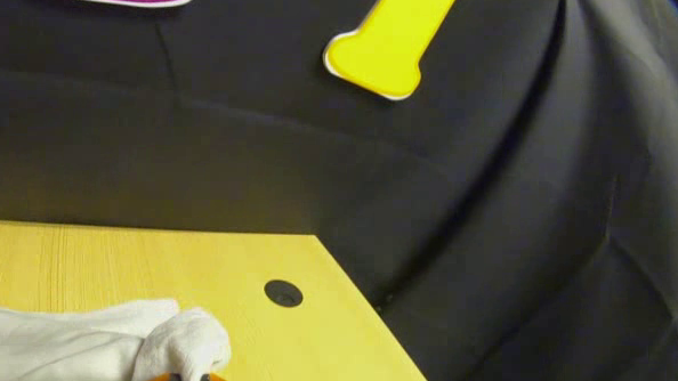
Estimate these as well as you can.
<question>Is the spot at pixel (x=483, y=124) in front of the spot at pixel (x=263, y=105), as seen from the camera? Yes or no?</question>
<answer>No.</answer>
<question>Pick the farther one: the black cloth wall @ (x=169, y=129) or the spot at pixel (x=476, y=349).</question>
<answer>I think the spot at pixel (x=476, y=349).</answer>
<question>What's the camera's distance to the wooden table @ (x=55, y=254)? Measure in centimeters.</question>
<answer>31 centimeters, roughly.</answer>
<question>How far is the spot at pixel (x=297, y=225) from me, looking through this camera? Measure in centimeters.</question>
<answer>Maybe 55 centimeters.</answer>
<question>Compute the depth of the spot at pixel (x=361, y=343) in camera coordinates. Measure in centimeters.</question>
<answer>Looks like 43 centimeters.</answer>
<question>how far away is the spot at pixel (x=275, y=130) from the camera in this shot
Measure in centimeters.</question>
<answer>Estimated at 39 centimeters.</answer>
<question>i need the depth for the spot at pixel (x=151, y=216)
Measure in centimeters.</question>
<answer>I'd say 40 centimeters.</answer>
